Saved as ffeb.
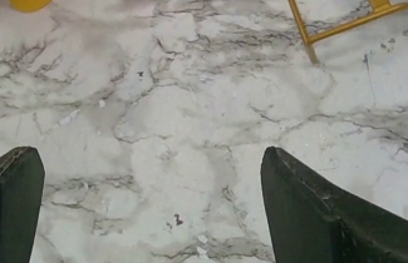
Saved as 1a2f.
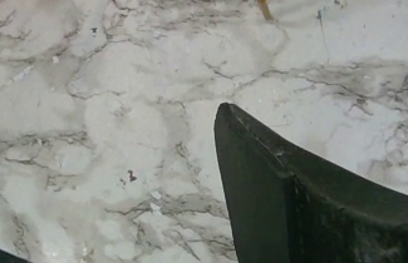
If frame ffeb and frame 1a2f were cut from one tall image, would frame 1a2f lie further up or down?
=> down
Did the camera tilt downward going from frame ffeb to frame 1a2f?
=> yes
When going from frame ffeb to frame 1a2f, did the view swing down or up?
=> down
